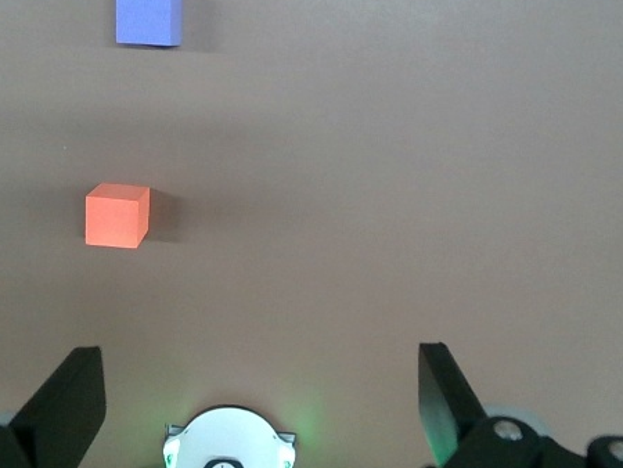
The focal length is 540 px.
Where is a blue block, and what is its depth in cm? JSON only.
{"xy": [147, 11], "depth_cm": 57.3}
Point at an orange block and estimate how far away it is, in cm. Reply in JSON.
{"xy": [116, 208], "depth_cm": 62.7}
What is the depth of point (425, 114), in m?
0.66
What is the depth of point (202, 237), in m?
0.70
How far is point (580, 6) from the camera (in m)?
0.64
